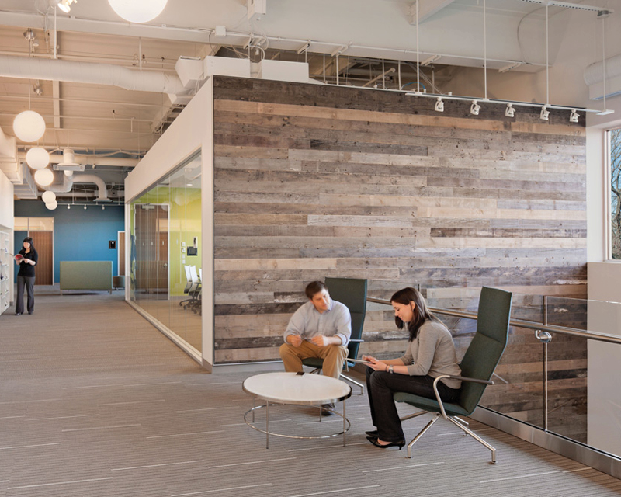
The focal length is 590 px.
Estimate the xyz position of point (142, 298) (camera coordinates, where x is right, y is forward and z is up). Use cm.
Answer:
(-366, 1284, -109)

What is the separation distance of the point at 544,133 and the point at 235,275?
15.3ft

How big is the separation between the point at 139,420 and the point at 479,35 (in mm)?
6435

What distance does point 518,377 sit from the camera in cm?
464

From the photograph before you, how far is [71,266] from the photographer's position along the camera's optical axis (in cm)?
1895

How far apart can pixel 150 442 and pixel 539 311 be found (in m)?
2.98

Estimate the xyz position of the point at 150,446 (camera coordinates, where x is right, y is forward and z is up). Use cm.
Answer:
(-115, 423, -142)

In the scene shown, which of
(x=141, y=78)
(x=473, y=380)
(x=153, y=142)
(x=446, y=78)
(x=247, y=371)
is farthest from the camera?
(x=153, y=142)

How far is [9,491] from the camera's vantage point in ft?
11.3

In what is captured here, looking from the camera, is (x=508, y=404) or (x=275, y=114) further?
(x=275, y=114)

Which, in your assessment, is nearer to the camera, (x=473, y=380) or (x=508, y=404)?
(x=473, y=380)

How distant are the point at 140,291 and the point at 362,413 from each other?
905 cm

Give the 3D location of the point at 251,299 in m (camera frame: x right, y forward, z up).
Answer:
(-0.67, 6.77, -0.58)

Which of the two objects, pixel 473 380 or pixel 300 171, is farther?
pixel 300 171

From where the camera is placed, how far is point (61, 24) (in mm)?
6609

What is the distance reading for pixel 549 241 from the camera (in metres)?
8.08

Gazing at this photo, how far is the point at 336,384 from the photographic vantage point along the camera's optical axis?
436 cm

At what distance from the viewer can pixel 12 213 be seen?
15.5 meters

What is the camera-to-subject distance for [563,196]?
26.8 feet

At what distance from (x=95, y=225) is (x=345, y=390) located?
74.1 feet

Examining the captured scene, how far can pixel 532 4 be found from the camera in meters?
7.77

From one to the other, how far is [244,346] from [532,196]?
171 inches

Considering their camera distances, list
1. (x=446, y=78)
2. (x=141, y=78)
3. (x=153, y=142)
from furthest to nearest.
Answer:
(x=153, y=142), (x=446, y=78), (x=141, y=78)
